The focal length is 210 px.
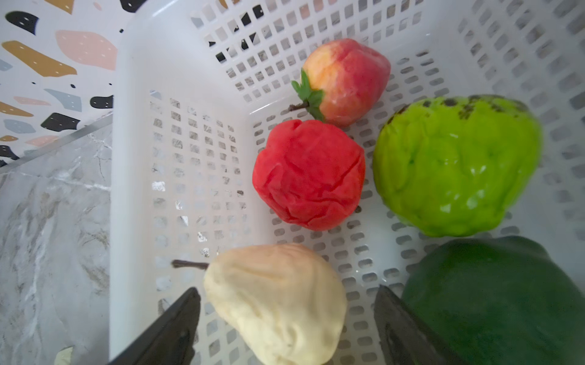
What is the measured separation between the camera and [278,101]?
204mm

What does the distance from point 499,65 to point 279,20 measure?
0.152 metres

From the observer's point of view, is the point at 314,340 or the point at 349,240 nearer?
the point at 314,340

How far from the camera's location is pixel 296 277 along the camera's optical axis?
9.7cm

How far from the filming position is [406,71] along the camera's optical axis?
0.572 ft

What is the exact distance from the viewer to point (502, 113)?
0.300 feet

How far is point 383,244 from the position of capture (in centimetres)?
15.5

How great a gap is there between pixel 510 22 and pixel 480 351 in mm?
170

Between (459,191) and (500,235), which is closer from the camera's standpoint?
(459,191)

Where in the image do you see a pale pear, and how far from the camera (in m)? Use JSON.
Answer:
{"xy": [278, 303], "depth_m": 0.091}

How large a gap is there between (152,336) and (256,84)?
7.11 inches

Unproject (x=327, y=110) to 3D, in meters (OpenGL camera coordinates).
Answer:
(0.028, 0.048, -0.149)

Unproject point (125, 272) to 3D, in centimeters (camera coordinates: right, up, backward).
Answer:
(-7.9, -4.2, -9.9)

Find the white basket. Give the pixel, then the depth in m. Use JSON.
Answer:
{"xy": [132, 158], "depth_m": 0.115}

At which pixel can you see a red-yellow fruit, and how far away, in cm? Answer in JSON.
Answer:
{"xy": [345, 81], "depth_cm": 13.8}

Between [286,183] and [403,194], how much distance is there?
0.200ft

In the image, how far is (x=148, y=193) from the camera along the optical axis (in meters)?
0.115

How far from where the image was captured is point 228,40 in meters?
0.157

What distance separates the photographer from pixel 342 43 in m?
0.145

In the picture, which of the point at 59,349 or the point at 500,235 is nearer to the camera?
the point at 500,235
